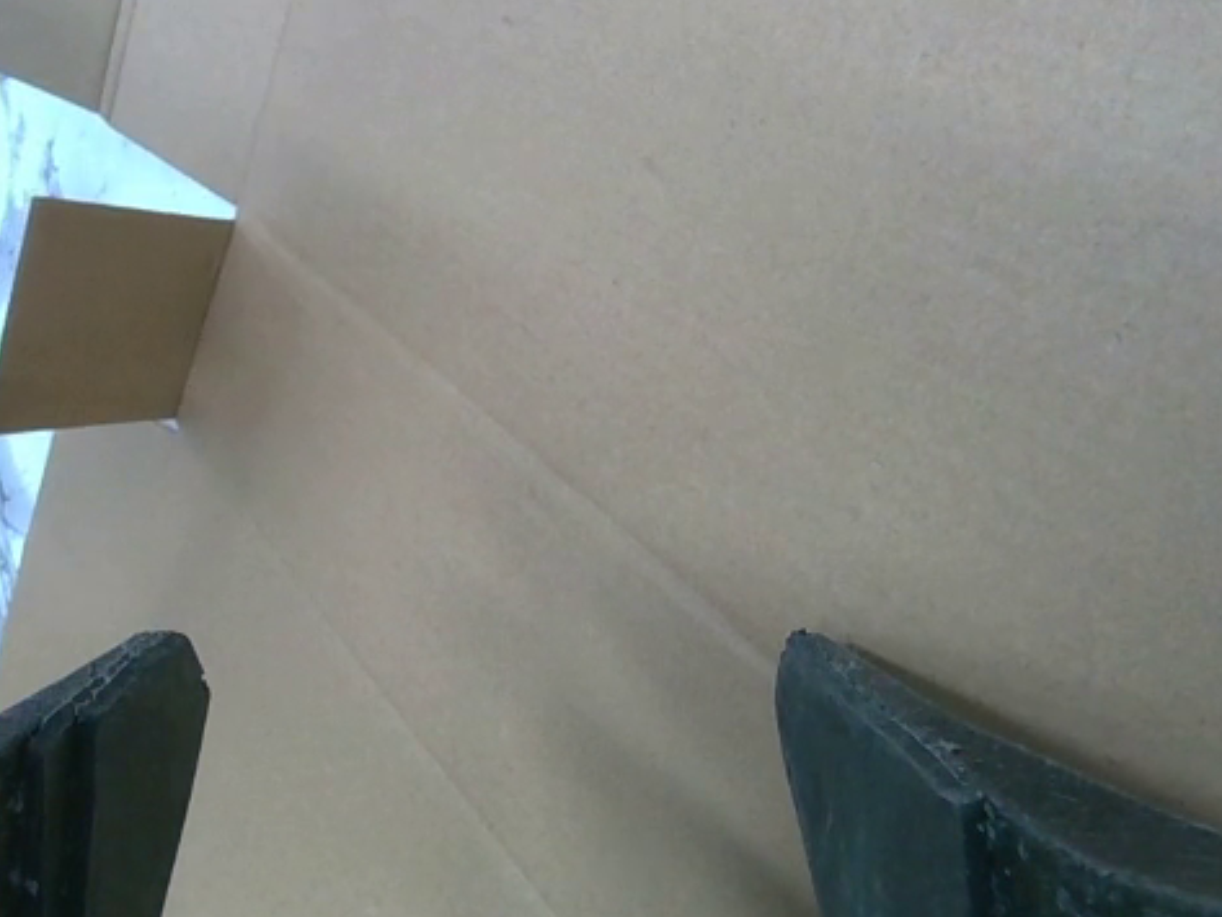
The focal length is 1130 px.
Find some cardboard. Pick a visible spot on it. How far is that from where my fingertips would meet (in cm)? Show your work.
Where the fingertips would meet: at (486, 658), depth ≈ 14.9 cm
Cardboard: at (120, 264), depth ≈ 26.3 cm
Ahead = object depth − fingertip depth = 26.3 − 14.9 = 11.4 cm
Right of the fingertips ≈ -9.0 cm
Down from the fingertips ≈ -7.8 cm
Total distance = √(ahead² + right² + down²) = √(11.4² + (-9.0)² + (-7.8)²) = 16.5 cm
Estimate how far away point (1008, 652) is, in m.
0.13
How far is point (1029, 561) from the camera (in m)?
0.13
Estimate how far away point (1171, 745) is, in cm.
12.0
